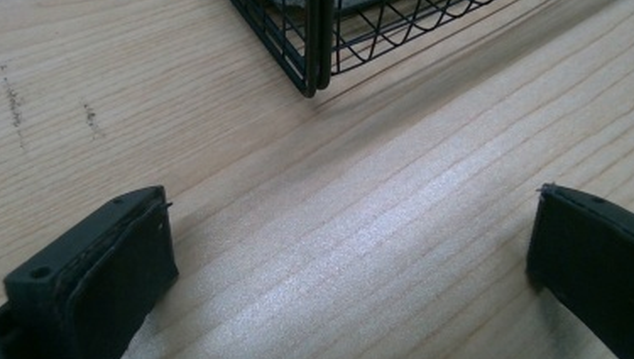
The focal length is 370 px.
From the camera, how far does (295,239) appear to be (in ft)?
0.33

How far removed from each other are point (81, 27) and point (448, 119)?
0.14 meters

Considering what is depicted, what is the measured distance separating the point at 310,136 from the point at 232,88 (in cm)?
3.2

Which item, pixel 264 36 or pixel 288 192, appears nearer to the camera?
pixel 288 192

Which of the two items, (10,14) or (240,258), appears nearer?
(240,258)

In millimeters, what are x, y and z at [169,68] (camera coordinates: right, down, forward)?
(-51, -38, 126)

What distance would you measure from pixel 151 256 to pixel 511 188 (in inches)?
3.81

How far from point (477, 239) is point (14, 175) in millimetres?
135

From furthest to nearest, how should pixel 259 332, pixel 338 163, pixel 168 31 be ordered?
pixel 168 31
pixel 338 163
pixel 259 332

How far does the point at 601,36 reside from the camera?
134 millimetres

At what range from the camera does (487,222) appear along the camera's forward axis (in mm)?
102

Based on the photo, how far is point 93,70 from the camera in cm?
12.5

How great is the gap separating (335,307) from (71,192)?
8.2cm

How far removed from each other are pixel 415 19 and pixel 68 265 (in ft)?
0.39

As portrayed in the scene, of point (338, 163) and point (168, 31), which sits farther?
point (168, 31)

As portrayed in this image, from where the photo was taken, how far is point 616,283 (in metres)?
0.07

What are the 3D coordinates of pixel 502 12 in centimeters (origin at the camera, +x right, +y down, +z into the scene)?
(7.1, -6.3, 14.0)

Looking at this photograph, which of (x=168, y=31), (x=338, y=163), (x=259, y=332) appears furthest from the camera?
(x=168, y=31)

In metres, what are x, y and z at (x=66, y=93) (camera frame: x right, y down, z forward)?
(-0.083, -0.028, 0.120)

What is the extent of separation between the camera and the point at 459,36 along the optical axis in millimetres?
134

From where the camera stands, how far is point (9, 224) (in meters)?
0.10

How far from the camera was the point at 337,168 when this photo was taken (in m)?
0.11

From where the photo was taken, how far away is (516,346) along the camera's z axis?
88 mm
